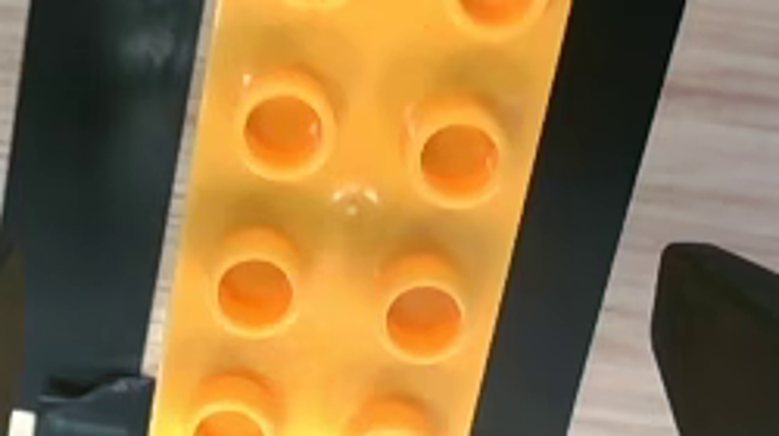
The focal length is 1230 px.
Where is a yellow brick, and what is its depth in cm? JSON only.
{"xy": [372, 210], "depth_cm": 11.9}
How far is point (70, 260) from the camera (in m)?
0.146
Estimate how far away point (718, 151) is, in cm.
14.1
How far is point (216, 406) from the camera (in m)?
0.122
